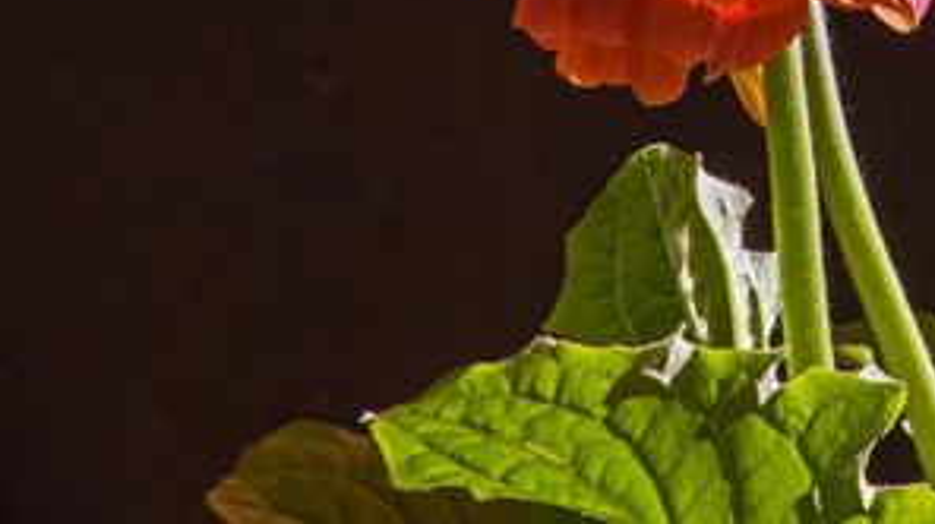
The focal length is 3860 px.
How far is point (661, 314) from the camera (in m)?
0.711
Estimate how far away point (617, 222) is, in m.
0.723
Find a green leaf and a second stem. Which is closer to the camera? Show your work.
Green leaf: pixel (664, 260), depth: about 71.5 cm
Second stem: pixel (879, 276), depth: about 61.9 cm
Comparison: 61.9 < 71.5
Answer: second stem
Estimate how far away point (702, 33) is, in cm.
58.5
